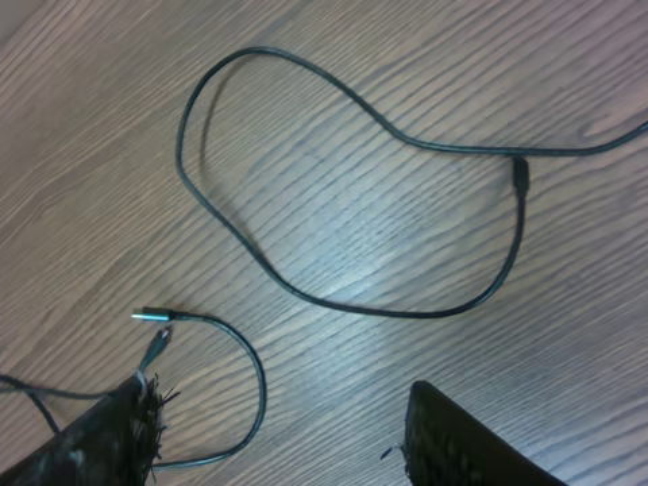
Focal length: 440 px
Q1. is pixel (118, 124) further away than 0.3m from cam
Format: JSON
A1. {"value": true}

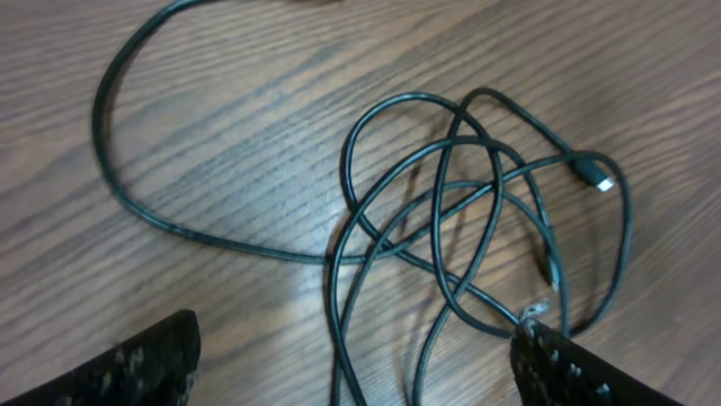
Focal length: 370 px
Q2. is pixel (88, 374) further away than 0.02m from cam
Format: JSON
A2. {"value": true}

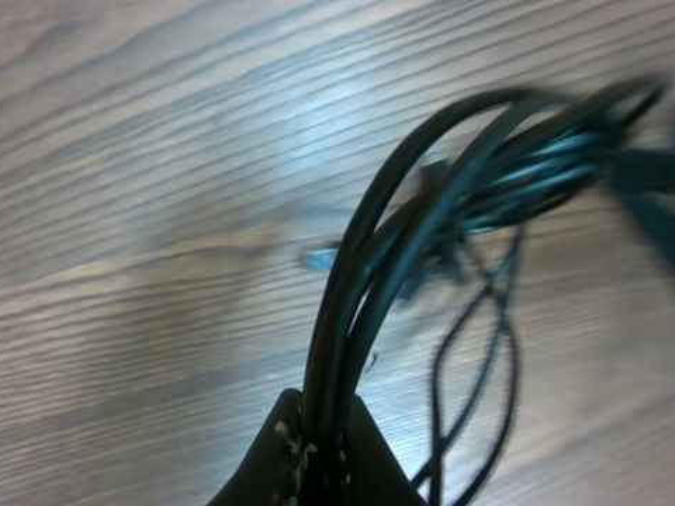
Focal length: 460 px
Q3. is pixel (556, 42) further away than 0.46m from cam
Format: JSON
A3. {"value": false}

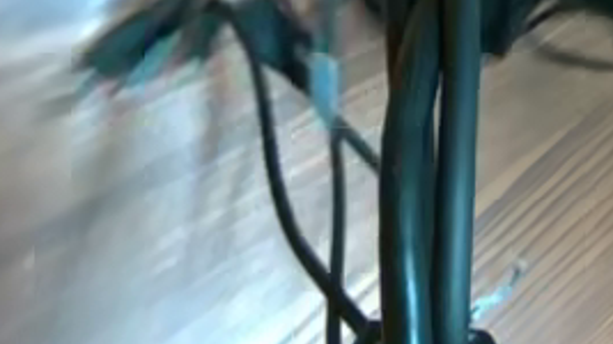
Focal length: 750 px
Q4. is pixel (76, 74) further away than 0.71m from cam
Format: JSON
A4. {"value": false}

